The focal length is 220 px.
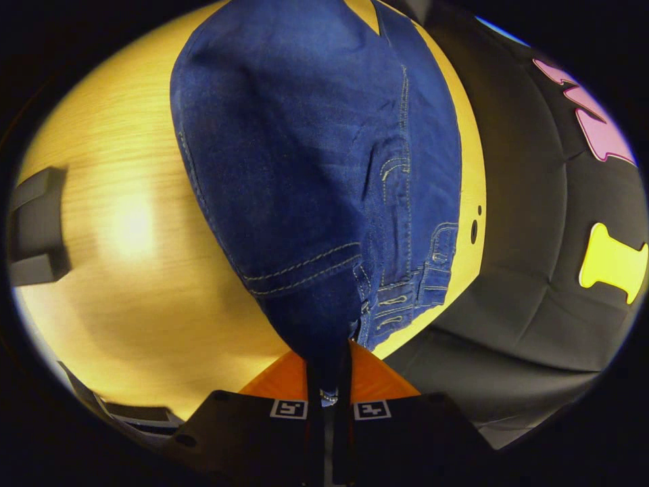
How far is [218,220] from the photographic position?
0.297ft

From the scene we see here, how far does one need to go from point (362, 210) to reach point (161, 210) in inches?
4.82

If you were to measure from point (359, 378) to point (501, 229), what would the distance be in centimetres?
49.0

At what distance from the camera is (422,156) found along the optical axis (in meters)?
0.18

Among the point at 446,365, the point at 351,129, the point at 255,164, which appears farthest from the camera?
the point at 446,365

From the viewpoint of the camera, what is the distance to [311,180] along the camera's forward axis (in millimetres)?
115

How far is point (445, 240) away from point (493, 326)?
413 mm

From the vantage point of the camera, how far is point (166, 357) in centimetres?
8.4

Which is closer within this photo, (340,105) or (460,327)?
(340,105)

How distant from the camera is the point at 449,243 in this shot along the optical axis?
0.842 feet

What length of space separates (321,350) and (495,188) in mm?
501

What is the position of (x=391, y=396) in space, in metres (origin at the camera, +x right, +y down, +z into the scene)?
(0.028, 0.072, 0.066)

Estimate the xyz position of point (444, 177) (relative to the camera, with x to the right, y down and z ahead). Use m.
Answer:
(0.145, -0.092, 0.222)

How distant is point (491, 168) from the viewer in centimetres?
34.9

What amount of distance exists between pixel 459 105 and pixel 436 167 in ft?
0.78

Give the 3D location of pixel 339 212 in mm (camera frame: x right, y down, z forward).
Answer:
(9, -21, 125)

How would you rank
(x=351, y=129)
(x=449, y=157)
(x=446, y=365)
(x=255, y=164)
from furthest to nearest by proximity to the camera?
(x=446, y=365) > (x=449, y=157) > (x=351, y=129) > (x=255, y=164)

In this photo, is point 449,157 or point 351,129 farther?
point 449,157

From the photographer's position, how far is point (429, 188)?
201 millimetres

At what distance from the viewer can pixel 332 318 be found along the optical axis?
0.392 ft

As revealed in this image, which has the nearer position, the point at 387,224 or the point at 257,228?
the point at 257,228

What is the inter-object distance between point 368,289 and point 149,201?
0.15m

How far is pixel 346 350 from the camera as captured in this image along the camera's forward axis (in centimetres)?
11.7
